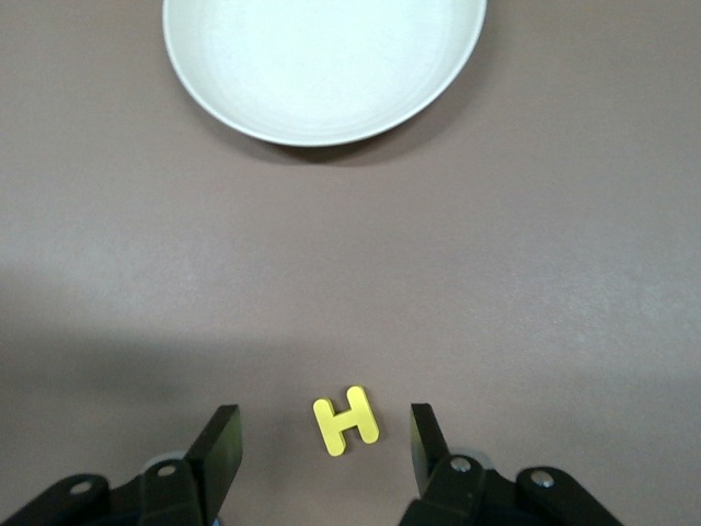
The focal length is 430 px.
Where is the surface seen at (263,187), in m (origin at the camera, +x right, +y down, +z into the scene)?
(-0.057, -0.049, 0.270)

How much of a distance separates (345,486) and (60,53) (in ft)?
1.147

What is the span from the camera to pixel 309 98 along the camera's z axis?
0.273 meters

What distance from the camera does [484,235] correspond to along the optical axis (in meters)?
0.253

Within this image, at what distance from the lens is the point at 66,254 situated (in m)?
0.277

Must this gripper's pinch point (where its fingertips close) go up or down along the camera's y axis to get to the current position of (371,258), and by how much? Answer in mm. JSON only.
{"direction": "up", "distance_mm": 64}

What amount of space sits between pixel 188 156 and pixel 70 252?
0.101 meters

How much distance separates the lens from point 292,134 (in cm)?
25.9

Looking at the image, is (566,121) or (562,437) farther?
(566,121)

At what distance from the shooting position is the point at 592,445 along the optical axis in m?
0.230

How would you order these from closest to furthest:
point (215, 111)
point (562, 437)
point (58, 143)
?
point (562, 437), point (215, 111), point (58, 143)

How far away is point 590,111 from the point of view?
259 mm

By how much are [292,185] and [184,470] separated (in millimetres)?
190

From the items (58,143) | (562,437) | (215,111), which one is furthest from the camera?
(58,143)

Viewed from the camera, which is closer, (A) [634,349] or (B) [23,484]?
(A) [634,349]

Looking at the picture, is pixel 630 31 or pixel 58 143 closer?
pixel 630 31

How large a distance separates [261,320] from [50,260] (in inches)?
5.90

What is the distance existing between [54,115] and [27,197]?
0.198 feet

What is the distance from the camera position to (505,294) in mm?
246

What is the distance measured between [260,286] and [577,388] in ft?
0.632

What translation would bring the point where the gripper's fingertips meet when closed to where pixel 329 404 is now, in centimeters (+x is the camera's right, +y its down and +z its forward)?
(-0.3, 1.9, 7.4)

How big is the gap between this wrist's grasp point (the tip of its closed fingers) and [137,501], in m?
0.073

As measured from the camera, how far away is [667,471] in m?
0.224

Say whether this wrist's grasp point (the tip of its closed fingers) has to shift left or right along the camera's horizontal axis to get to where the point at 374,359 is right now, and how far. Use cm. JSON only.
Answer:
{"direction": "right", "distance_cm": 2.3}

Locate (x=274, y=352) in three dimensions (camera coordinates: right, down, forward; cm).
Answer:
(-4.7, 5.2, 25.4)

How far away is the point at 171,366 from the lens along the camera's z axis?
10.19 inches

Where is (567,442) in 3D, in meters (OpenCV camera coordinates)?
(0.118, 0.098, 0.231)
